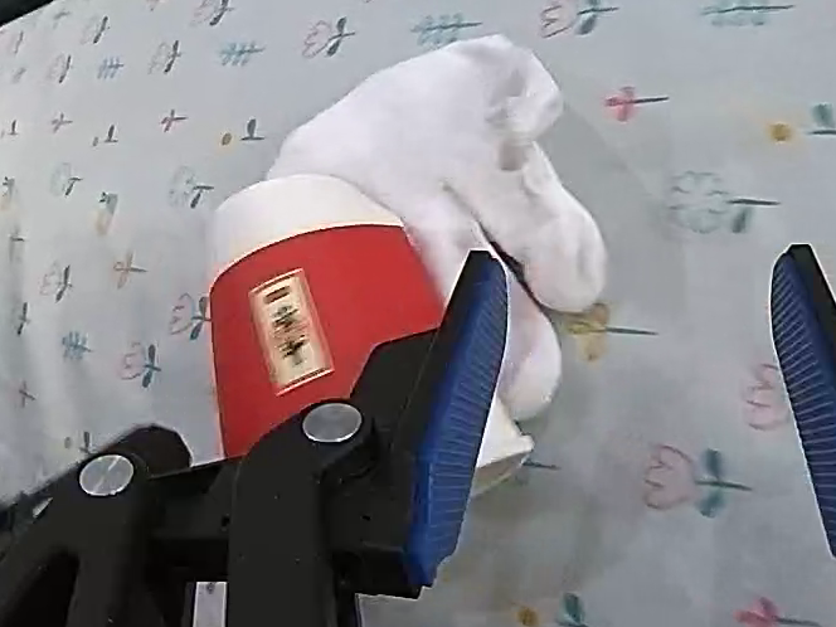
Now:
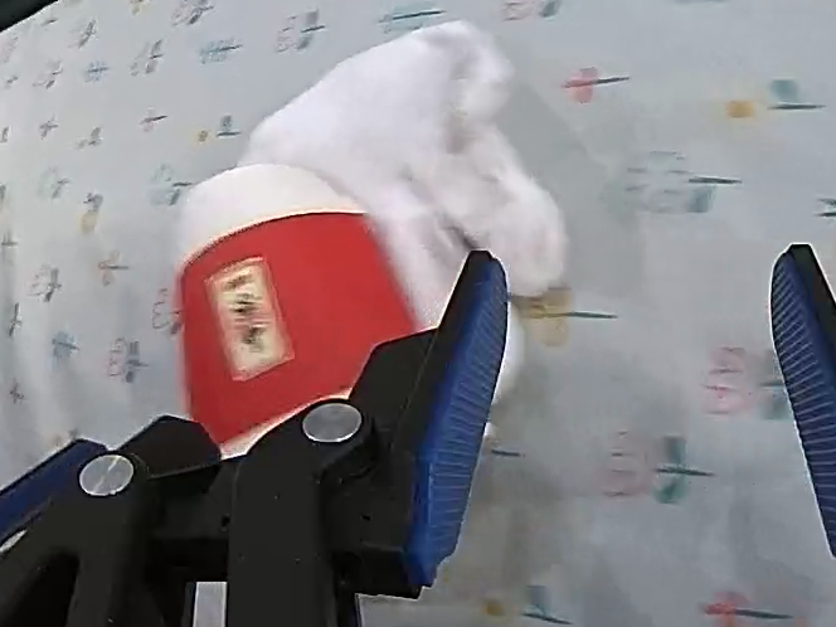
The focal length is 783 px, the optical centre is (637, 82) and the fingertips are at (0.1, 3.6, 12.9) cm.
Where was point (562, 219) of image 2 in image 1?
[600, 235]
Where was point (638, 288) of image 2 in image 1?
[679, 306]
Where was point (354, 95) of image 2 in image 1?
[390, 106]
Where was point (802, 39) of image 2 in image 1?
out of view
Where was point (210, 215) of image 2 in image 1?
[247, 225]
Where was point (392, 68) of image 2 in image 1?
[429, 81]
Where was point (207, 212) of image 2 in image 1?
[243, 221]
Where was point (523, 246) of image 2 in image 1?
[564, 262]
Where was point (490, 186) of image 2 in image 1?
[531, 203]
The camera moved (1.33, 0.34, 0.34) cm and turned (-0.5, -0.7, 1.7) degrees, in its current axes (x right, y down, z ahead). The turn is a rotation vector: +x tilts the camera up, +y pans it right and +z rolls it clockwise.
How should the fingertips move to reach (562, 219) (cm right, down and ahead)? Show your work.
Match in image 1: (600, 235)
Lens distortion: small
With the camera's turn undone = (600, 235) rotated by (0.5, 0.7, -1.7) degrees = (614, 229)
Parallax in x = 614 - 562 = 52 px
Pixels from centre = 614 - 637 = -23 px
Depth = (focal length × move right - pixels from centre × move ahead) / parallax = (783 × 1.33 - (-23) × 0.34) / 52 = (1041.39 - (-7.82)) / 52 = 1049.21 / 52 = 20.2 cm
Right of the camera = (x - centre x) × depth / focal length = (562 - 637) × 20.2 / 783 = -1.9 cm
Down from the camera = (y - centre y) × depth / focal length = (219 - 82) × 20.2 / 783 = 3.5 cm
Offset = (right, down, depth) - fingertips = (-1.9, 3.5, 20.2) - (0.1, 3.6, 12.9) = (-2.0, -0.1, 7.3) cm
Between the fingers? no
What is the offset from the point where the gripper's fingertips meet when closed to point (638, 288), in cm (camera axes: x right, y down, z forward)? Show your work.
Match in image 1: (679, 306)
Lens distortion: small
With the camera's turn undone = (679, 306) rotated by (0.5, 0.7, -1.7) degrees = (695, 297)
Parallax in x = 695 - 638 = 57 px
Pixels from centre = 695 - 637 = 58 px
Depth = (focal length × move right - pixels from centre × move ahead) / parallax = (783 × 1.33 - 58 × 0.34) / 57 = (1041.39 - 19.72) / 57 = 1021.67 / 57 = 17.9 cm
Right of the camera = (x - centre x) × depth / focal length = (638 - 637) × 17.9 / 783 = 0.0 cm
Down from the camera = (y - centre y) × depth / focal length = (288 - 82) × 17.9 / 783 = 4.7 cm
Offset = (right, down, depth) - fingertips = (0.0, 4.7, 17.9) - (0.1, 3.6, 12.9) = (-0.1, 1.1, 5.0) cm
Between the fingers? no
